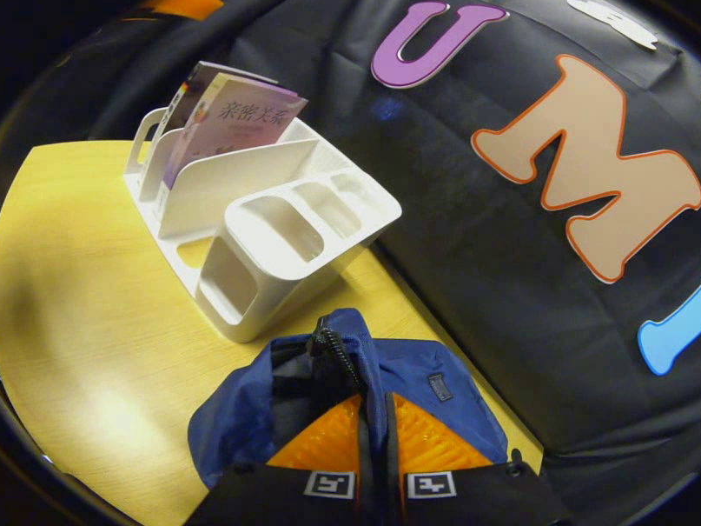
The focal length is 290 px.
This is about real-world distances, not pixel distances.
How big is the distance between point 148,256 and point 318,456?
1.093 ft

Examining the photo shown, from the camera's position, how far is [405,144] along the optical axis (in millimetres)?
517

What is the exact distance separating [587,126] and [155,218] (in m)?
0.662

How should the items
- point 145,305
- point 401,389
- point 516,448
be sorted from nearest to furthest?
point 145,305, point 401,389, point 516,448

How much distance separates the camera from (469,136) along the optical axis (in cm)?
42.1

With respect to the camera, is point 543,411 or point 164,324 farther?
point 543,411

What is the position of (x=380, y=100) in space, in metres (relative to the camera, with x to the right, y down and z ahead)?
(0.056, -0.413, 0.521)

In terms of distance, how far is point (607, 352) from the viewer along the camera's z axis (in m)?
0.325

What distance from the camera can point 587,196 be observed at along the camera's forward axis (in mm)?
308

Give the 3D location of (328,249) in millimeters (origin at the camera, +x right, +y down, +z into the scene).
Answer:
(-21, -14, 268)

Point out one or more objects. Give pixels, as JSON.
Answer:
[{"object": "table", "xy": [76, 304]}]

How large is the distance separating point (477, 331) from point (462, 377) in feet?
0.577

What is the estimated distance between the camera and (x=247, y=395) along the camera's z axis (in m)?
0.186

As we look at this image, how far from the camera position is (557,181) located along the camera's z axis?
1.098 ft

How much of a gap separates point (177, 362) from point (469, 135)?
22.63 inches

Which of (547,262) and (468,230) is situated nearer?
(547,262)

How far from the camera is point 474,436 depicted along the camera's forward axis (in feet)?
0.947

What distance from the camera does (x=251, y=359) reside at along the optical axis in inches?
11.24
